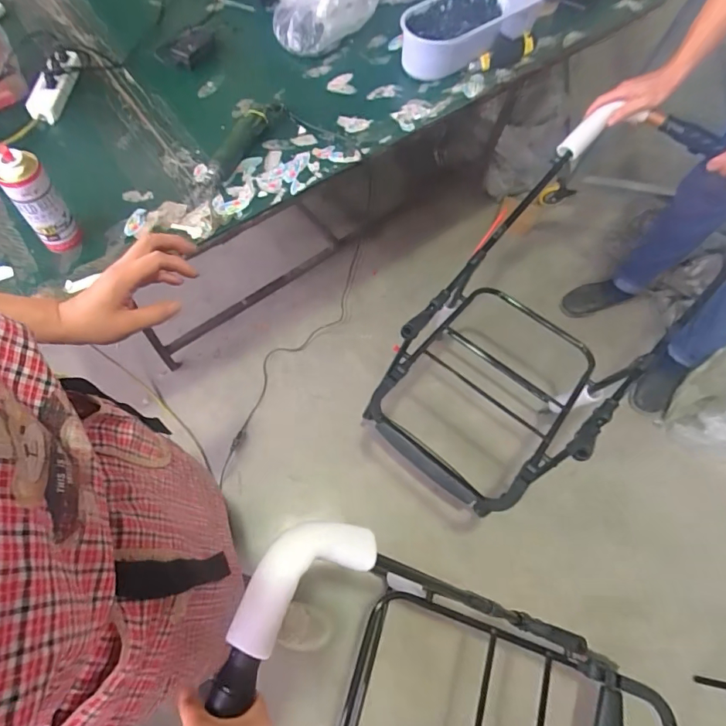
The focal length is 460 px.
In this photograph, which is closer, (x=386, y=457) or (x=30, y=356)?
(x=30, y=356)

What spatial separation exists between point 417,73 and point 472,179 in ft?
2.389

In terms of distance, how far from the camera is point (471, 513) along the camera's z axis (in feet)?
4.278

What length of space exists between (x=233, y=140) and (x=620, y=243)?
4.561 ft

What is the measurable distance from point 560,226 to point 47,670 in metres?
1.983

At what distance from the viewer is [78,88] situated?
2.702 ft

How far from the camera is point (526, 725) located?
1123 mm

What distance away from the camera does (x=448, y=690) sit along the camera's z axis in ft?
3.684

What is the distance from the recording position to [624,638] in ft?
4.307

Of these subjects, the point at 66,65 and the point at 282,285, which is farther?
the point at 282,285

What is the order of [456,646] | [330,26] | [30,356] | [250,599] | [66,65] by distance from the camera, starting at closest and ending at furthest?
[30,356], [250,599], [66,65], [330,26], [456,646]

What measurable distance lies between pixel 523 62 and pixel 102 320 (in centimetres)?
105.9

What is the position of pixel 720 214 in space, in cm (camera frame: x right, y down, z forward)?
(96.0, -41.1, 141.1)

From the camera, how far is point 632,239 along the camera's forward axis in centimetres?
167.4

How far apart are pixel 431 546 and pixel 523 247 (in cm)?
116.2

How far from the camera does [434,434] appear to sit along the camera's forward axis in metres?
1.454

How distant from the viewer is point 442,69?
1002 millimetres

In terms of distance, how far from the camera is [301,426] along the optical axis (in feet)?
4.387

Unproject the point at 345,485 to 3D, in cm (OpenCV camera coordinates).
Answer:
(-6.0, 33.4, 128.5)

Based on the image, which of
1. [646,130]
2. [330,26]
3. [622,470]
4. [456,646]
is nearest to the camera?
[330,26]

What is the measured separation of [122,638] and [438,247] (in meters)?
1.532

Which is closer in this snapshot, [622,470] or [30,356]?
[30,356]

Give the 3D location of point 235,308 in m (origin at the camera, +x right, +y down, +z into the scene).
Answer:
(-0.388, -0.163, 1.332)
